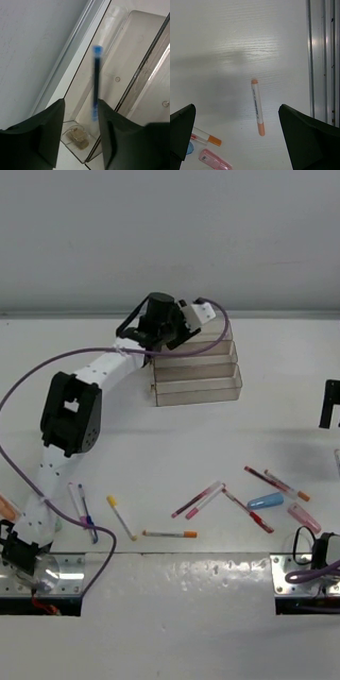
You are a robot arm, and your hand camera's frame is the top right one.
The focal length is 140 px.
I need the distance between the fingertips and the metal rail @ (322, 60).
[A] 11.5 centimetres [B] 23.2 centimetres
-> [B]
